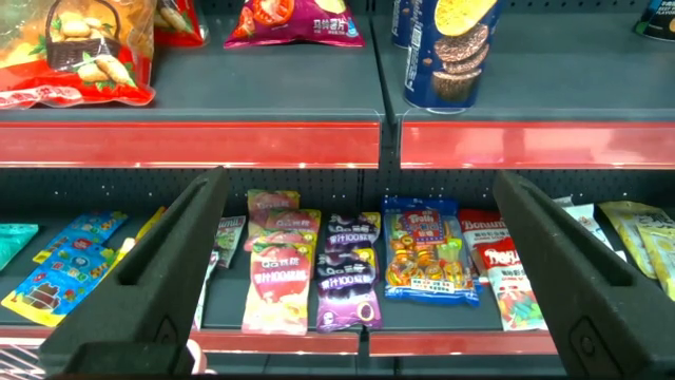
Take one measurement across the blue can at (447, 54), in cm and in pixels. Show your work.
Real size ≈ 5.9 cm
Edge pixels: (409, 50), (484, 58)
Apparent size = √((484 - 409)² + (58 - 50)²) = 75 px
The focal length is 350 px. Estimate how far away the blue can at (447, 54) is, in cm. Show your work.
Distance from the camera = focal length · real size / apparent size = 350 · 5.9 / 75 = 27.5 cm
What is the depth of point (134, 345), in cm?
6.6
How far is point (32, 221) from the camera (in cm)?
76.4
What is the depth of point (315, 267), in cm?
64.5
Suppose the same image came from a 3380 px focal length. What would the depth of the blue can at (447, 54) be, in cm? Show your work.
Distance from the camera = focal length · real size / apparent size = 3380 · 5.9 / 75 = 265.9 cm
